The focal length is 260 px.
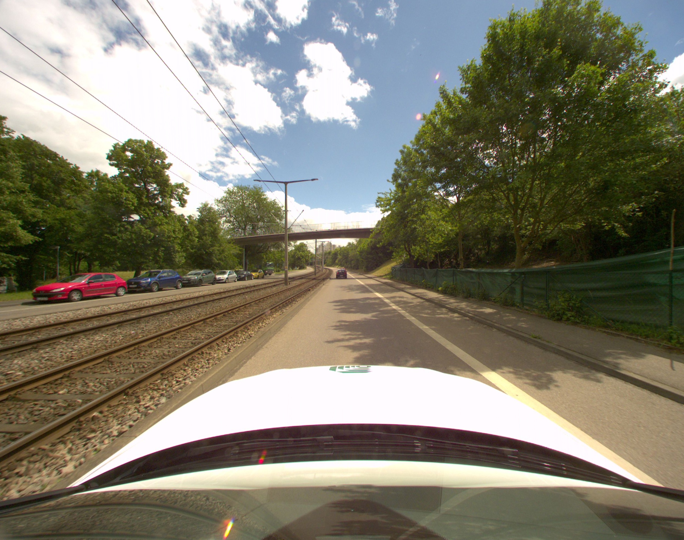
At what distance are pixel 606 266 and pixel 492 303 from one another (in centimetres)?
428

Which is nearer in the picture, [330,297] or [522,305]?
[522,305]

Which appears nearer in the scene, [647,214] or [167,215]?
[647,214]

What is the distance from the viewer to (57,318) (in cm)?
793

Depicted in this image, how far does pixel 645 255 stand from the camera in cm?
486

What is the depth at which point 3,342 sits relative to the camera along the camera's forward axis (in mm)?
5834

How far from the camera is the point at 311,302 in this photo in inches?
493

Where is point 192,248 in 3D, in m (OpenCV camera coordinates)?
(-18.59, -2.40, 30.80)

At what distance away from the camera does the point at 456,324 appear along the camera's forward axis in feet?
23.2

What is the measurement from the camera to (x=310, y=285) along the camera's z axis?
26579 millimetres

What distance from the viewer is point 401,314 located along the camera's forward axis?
8683 millimetres

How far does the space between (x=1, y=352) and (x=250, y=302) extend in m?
7.48

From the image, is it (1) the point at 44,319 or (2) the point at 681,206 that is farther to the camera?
(2) the point at 681,206

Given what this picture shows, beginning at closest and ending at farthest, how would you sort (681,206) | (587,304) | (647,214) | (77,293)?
(587,304), (77,293), (681,206), (647,214)

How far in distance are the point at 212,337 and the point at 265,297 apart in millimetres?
8095

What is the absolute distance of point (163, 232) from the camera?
68.3 ft

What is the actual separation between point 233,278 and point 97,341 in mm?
26190

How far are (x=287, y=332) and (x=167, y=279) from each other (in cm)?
1754

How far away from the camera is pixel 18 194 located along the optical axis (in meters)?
12.9

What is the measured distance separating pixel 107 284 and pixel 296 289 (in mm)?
11839

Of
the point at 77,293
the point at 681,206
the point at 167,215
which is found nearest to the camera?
the point at 77,293

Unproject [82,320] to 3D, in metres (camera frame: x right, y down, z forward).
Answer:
(-8.09, 1.56, 7.85)

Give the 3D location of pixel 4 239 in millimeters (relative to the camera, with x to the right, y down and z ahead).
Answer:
(-15761, -1319, 11790)
